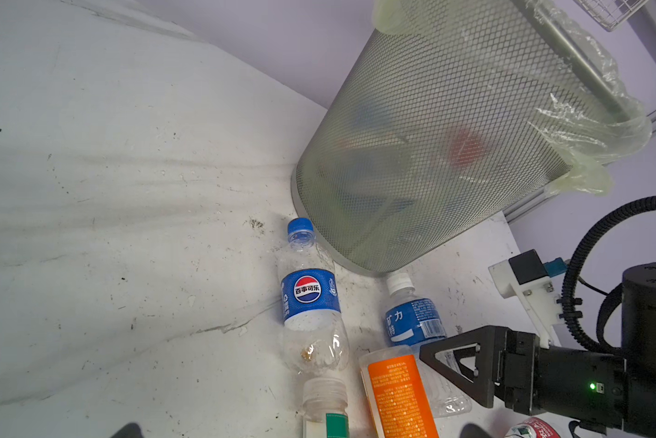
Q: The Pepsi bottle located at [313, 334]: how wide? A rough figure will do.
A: about 2 in
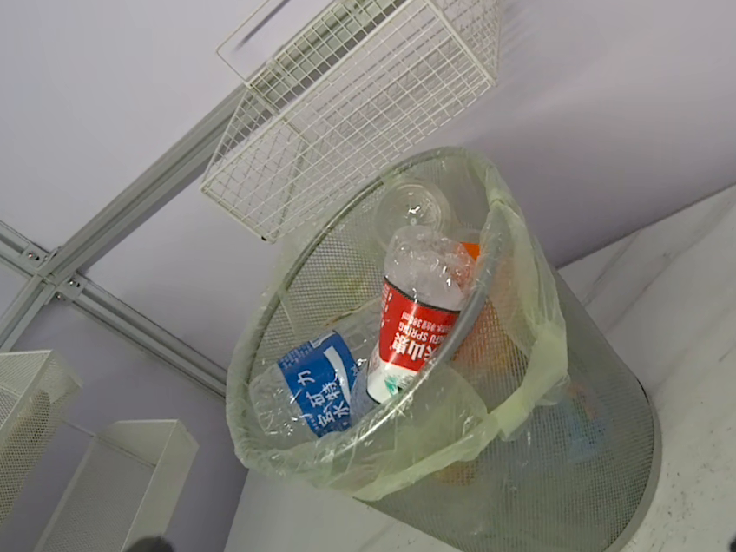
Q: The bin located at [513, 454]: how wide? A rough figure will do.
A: about 8 in
